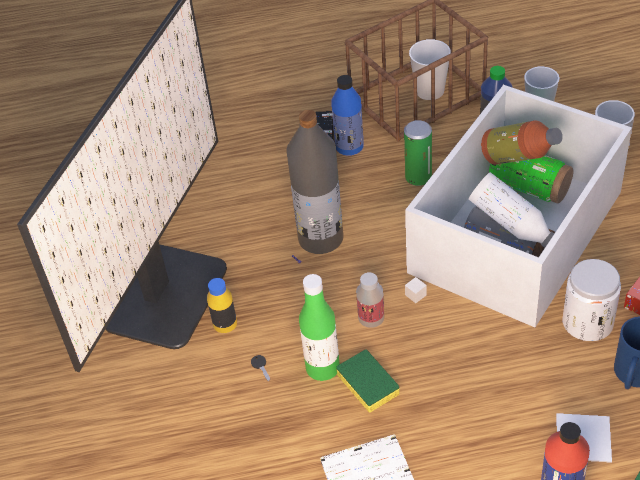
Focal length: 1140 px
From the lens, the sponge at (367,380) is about 1.9 metres away.
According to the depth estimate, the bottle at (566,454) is 1.7 metres from the camera.
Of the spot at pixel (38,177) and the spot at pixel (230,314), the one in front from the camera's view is the spot at pixel (230,314).
